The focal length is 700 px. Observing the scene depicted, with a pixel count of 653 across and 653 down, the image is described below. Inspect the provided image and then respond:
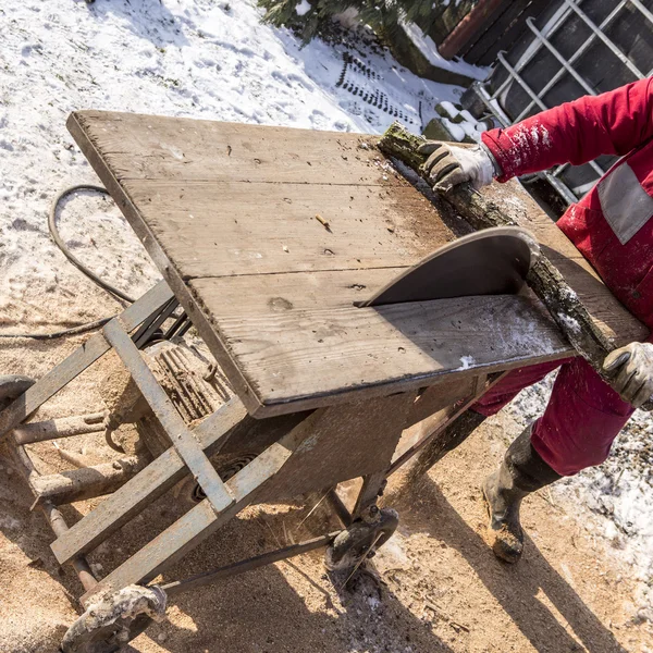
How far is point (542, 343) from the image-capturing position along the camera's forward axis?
2221 millimetres

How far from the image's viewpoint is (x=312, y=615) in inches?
107

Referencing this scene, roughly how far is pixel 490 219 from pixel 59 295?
209 cm

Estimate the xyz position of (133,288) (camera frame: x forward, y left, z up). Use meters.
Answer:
(3.67, 1.02, 0.20)

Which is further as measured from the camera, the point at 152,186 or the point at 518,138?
the point at 518,138

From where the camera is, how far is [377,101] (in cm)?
650

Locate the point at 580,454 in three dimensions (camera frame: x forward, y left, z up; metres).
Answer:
(3.15, -1.15, -0.58)

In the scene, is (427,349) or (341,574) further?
(341,574)

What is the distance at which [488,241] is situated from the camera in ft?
6.23

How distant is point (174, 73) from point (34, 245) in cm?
233

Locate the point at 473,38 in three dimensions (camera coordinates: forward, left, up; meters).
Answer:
(7.33, -1.55, 3.02)

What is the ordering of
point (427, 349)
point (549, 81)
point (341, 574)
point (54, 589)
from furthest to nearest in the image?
1. point (549, 81)
2. point (341, 574)
3. point (54, 589)
4. point (427, 349)

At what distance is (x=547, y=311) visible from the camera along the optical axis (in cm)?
234

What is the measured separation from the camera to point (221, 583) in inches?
104

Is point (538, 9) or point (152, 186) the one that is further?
point (538, 9)

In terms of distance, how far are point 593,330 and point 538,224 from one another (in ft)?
2.33

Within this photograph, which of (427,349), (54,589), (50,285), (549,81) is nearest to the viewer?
(427,349)

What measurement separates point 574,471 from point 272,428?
179 cm

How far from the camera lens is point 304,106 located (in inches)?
227

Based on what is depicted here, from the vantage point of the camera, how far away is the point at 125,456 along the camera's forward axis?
2514 millimetres

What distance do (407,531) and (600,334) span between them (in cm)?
160

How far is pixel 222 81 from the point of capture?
5434 millimetres

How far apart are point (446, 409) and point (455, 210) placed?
3.18 feet
